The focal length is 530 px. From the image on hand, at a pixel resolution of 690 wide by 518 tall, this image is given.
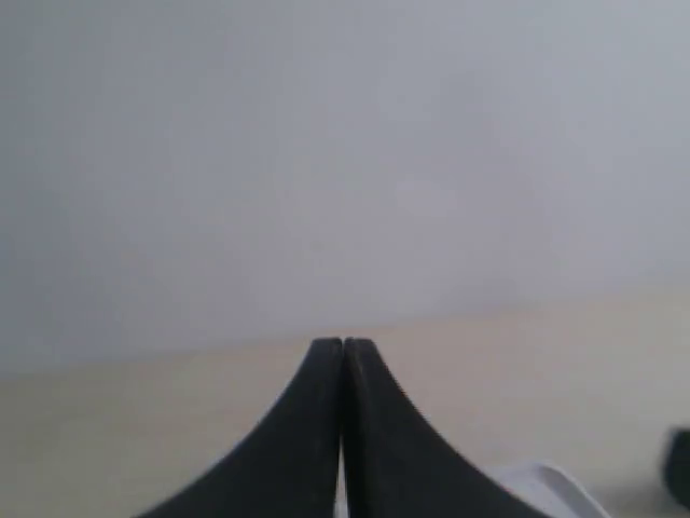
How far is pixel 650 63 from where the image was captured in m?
0.706

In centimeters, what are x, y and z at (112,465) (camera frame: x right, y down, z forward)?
(-22.4, 22.4, 52.2)

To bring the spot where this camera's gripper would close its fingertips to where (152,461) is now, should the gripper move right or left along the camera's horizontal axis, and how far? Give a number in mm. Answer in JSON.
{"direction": "left", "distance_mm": 189}

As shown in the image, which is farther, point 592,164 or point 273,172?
point 592,164

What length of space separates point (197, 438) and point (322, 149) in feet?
1.153

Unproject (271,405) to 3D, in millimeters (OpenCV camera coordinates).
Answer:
(-81, 192, 600)

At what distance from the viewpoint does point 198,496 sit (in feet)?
0.201

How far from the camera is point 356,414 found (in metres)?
0.090

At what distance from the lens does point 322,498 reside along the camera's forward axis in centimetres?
6.2

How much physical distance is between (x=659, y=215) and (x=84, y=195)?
79.8 centimetres

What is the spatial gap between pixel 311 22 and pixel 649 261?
64.4 cm

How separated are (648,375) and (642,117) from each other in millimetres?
347

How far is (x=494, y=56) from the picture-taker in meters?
0.650

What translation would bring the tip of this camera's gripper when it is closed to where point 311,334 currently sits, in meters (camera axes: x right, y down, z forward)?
(-0.046, 0.106, 0.623)

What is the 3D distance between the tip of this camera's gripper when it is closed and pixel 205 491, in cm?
6.0

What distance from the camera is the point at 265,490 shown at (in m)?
0.063

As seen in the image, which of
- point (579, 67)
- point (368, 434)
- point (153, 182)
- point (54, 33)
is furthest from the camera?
point (579, 67)

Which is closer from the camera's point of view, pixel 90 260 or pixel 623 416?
pixel 623 416

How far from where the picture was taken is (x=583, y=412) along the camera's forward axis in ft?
1.884

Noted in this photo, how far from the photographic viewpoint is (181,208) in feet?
2.067

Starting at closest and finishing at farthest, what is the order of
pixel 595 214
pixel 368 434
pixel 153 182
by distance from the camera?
pixel 368 434 → pixel 153 182 → pixel 595 214

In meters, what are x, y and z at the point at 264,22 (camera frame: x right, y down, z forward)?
(-0.083, -0.225, 0.565)

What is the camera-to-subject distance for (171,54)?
0.558 m

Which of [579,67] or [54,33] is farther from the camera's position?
[579,67]

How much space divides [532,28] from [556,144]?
0.526ft

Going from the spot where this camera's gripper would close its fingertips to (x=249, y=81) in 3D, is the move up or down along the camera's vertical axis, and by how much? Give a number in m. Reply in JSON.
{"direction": "up", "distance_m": 0.201}
